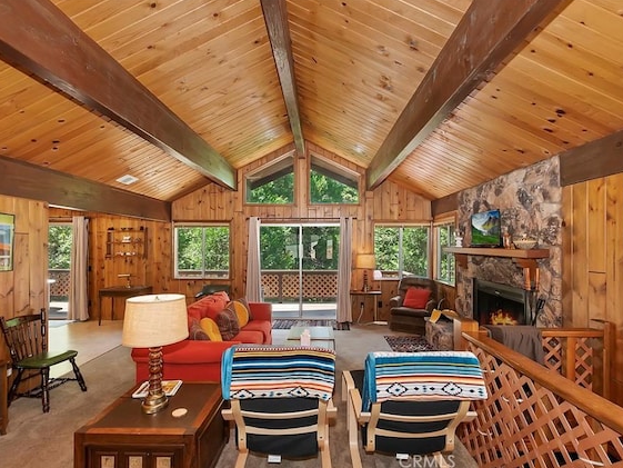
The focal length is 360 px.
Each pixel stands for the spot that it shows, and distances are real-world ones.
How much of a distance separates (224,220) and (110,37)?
526 centimetres

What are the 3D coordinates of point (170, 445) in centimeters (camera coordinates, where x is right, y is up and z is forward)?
(-80, -119, 205)

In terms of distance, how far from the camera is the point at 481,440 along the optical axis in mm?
2668

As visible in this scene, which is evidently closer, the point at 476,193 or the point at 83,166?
the point at 83,166

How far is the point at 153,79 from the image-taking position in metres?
3.16

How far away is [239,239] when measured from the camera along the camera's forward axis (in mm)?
7550

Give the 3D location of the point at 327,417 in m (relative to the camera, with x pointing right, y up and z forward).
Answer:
(0.10, -1.13, 2.23)

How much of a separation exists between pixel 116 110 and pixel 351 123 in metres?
3.17

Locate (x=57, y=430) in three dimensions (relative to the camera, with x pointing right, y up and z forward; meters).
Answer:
(-2.17, -1.68, 3.12)

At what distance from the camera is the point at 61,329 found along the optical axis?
22.1 feet

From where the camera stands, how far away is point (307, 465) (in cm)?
262

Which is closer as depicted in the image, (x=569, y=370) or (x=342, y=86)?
(x=569, y=370)

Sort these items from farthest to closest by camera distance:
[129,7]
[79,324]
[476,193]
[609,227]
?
[79,324], [476,193], [609,227], [129,7]

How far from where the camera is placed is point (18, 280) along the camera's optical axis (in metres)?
3.85

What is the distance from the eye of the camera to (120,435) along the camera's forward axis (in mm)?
2050

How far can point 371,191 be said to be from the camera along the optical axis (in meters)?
7.40

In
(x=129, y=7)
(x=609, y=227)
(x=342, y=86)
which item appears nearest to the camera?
(x=129, y=7)

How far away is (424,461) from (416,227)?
18.0 feet

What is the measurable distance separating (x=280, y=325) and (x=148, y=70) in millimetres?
5145

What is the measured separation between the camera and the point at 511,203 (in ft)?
14.6

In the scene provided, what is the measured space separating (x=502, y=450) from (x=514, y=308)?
2504 millimetres

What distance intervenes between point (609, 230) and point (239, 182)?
20.2 feet

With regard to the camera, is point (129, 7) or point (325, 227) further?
point (325, 227)
